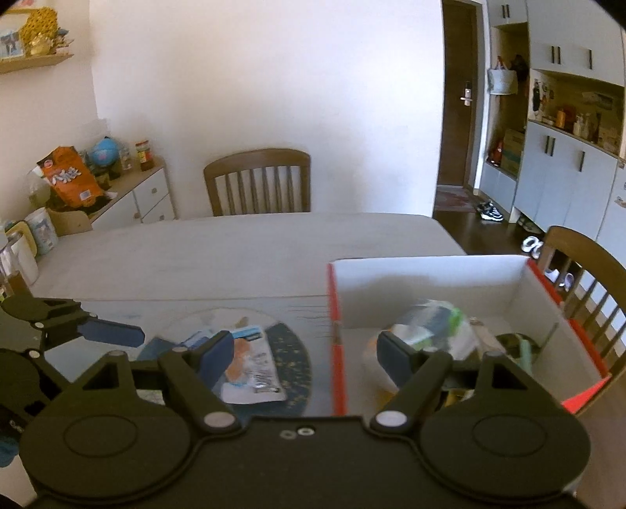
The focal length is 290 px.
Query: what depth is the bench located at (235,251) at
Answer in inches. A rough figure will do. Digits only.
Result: 22
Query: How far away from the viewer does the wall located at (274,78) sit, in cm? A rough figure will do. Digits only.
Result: 102
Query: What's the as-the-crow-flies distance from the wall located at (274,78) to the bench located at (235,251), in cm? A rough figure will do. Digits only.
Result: 87
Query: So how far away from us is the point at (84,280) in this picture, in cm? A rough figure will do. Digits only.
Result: 51
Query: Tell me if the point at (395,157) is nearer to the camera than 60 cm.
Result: No.
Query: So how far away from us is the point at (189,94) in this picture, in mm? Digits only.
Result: 1042
